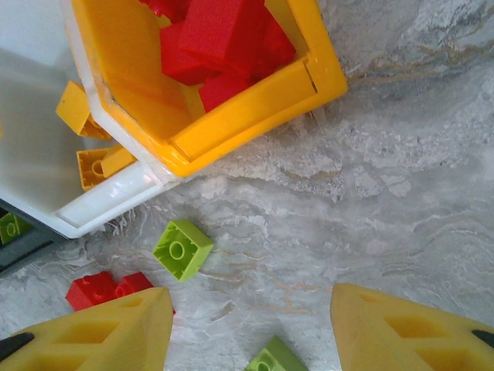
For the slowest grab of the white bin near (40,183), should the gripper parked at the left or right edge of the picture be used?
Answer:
right
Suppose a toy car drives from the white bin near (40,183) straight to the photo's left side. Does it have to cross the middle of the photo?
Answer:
no
